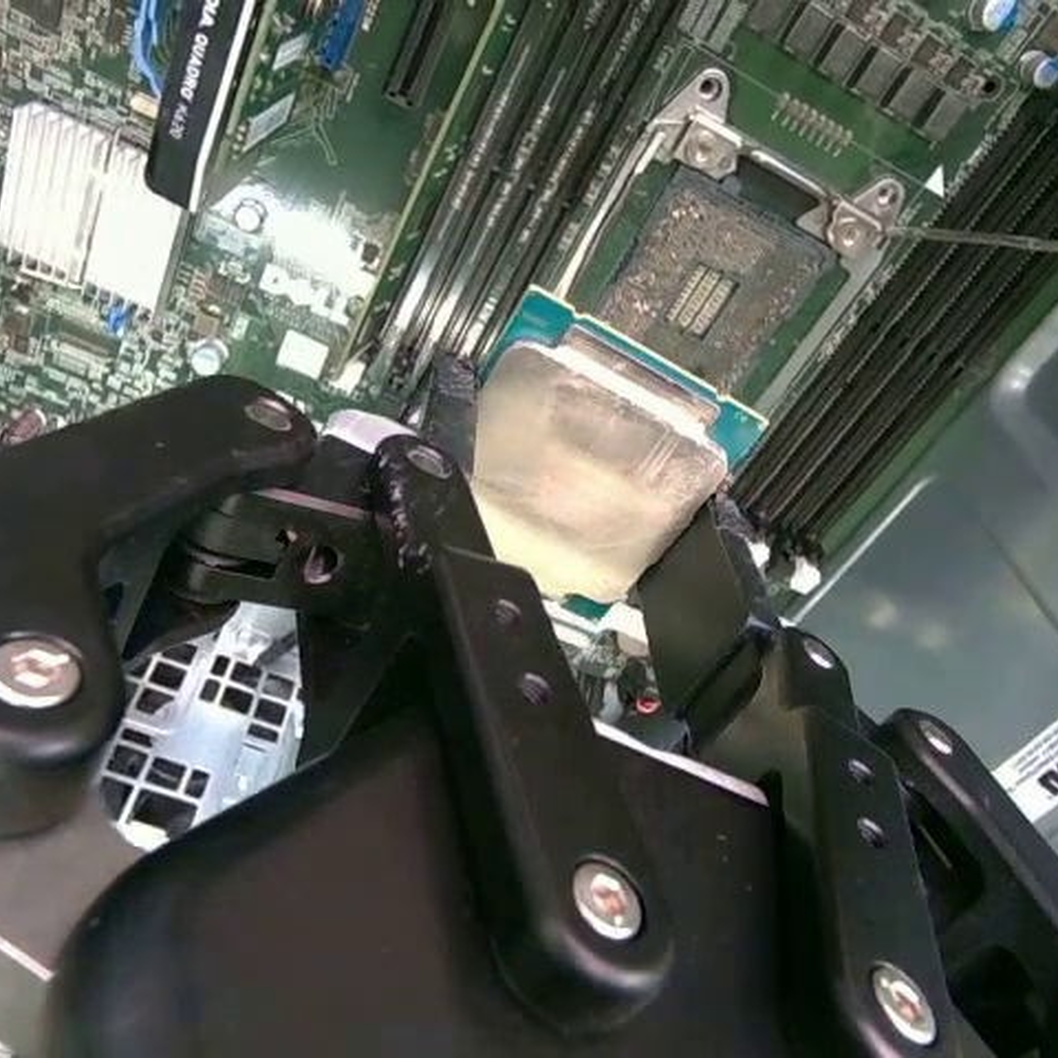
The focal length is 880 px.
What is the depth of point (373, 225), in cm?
23.7
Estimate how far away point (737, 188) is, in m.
0.23
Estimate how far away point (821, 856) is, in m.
0.08
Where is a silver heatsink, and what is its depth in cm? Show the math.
Location: (84, 221)
Endpoints: (5, 181), (179, 230)
Span in pixels = √((179 − 5)² + (230 − 181)²) = 181 px
True span ≈ 4.4 cm
Distance = focal length × true span ÷ span in pixels = 880 × 4.4 ÷ 181 = 21.4 cm
